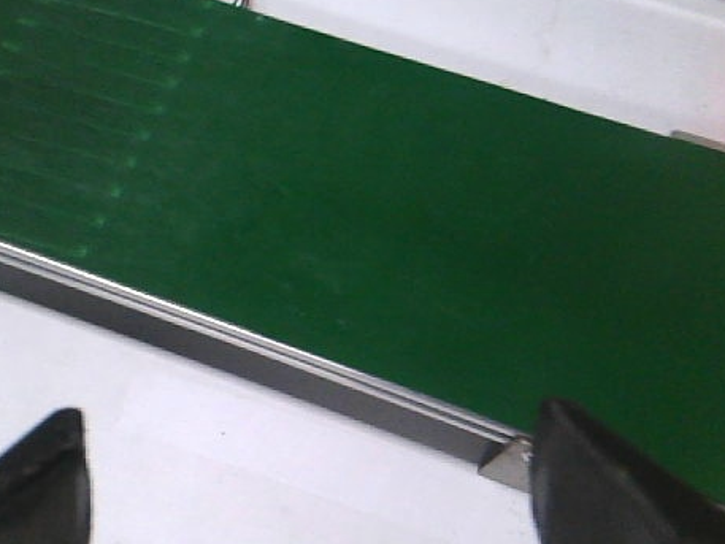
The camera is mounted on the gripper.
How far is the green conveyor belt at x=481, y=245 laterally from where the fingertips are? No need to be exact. Roughly 0.07 m to the right for the green conveyor belt at x=481, y=245.
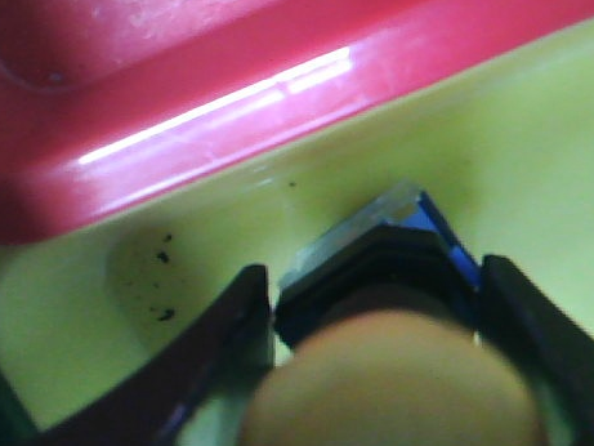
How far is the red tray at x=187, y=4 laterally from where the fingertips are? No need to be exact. Roughly 0.04 m to the left for the red tray at x=187, y=4.
